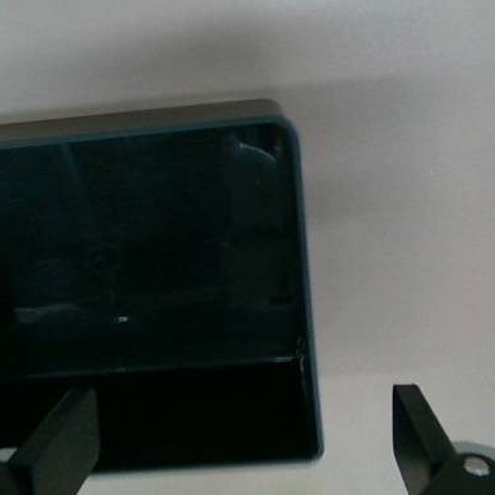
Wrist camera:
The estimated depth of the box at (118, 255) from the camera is 39 centimeters.
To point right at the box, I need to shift 11 centimeters to the left and 0 centimeters up.
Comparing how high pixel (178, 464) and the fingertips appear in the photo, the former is lower.
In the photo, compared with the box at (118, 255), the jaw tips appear lower.
